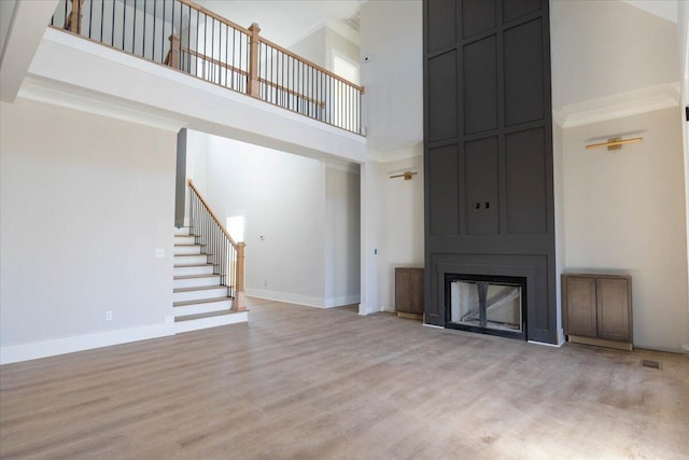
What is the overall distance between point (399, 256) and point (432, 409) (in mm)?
4265

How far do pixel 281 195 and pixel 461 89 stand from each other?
4468mm

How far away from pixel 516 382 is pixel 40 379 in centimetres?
447

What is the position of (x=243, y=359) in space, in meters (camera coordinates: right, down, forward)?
(-1.12, 1.44, 4.05)

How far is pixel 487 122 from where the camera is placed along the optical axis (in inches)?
208

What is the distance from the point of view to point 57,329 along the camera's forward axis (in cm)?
427

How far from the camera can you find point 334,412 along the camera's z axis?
2.76 m

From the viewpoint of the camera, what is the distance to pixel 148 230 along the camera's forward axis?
16.5ft

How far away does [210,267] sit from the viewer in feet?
22.2

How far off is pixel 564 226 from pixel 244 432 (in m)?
4.80

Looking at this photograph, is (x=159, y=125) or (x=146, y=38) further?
(x=146, y=38)

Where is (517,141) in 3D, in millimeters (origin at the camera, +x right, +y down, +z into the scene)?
(2367, -1209, 4980)

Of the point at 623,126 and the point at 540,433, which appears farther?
the point at 623,126

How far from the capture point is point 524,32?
16.3 ft

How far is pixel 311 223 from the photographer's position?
302 inches

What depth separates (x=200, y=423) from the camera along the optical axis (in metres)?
2.57

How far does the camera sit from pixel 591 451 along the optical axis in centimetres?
224

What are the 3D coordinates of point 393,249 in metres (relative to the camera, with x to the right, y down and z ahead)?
(0.95, 0.38, 7.05)

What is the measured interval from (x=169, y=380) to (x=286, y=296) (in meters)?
4.70

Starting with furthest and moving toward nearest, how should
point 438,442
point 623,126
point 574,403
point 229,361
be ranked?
point 623,126
point 229,361
point 574,403
point 438,442

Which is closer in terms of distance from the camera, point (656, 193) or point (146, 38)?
point (656, 193)

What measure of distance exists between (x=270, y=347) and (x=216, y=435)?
212 centimetres

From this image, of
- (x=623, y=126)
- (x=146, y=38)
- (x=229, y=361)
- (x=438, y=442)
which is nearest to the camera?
(x=438, y=442)
